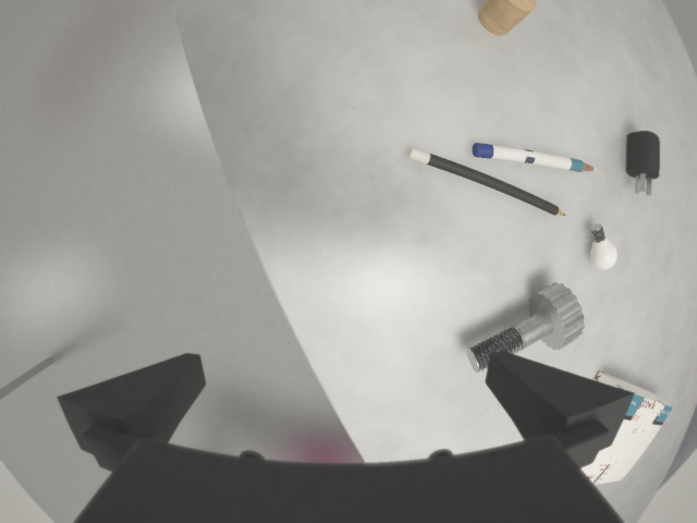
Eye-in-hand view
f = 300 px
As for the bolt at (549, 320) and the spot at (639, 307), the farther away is the spot at (639, 307).
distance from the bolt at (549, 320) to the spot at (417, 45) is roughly two hundred seventeen millimetres
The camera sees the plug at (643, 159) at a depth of one hundred sixty-six millimetres.
